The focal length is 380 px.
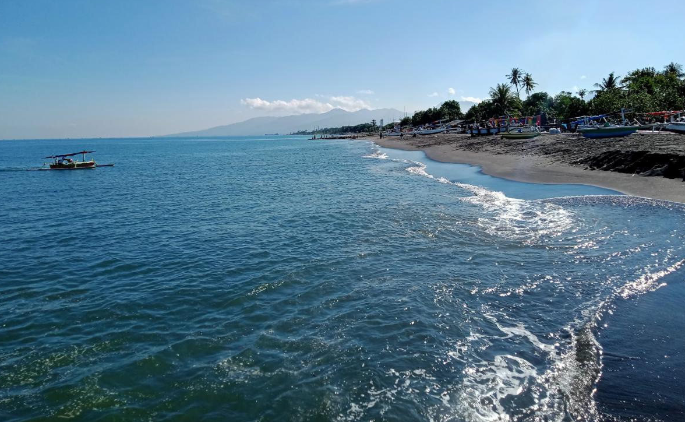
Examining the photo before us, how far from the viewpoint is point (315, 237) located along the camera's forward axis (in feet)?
59.9

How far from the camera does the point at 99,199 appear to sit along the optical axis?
31.5 metres

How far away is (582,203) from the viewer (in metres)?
21.9

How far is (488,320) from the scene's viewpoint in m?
10.1

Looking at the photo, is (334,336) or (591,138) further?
(591,138)

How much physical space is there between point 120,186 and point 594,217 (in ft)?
137

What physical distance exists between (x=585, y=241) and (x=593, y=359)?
9113mm

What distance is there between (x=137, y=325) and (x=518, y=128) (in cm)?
7504

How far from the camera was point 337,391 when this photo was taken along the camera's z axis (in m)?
7.51

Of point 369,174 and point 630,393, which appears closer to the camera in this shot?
point 630,393

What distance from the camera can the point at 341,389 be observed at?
298 inches

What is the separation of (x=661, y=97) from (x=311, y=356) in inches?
2705

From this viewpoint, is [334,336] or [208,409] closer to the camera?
[208,409]

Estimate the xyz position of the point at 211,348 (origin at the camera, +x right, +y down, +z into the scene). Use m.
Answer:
(-3.19, 3.33, 9.09)

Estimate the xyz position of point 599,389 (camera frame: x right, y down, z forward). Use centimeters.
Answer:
(486, 336, 724)

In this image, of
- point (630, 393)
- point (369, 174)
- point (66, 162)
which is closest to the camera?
point (630, 393)

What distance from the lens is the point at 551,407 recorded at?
6.95m

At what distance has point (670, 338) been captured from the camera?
8658 millimetres

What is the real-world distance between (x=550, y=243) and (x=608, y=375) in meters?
8.96

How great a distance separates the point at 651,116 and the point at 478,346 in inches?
2312

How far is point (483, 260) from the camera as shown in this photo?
14.2m

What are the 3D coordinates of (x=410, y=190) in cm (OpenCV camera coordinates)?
(541, -161, 3024)

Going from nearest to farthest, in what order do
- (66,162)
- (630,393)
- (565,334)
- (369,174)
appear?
(630,393) < (565,334) < (369,174) < (66,162)
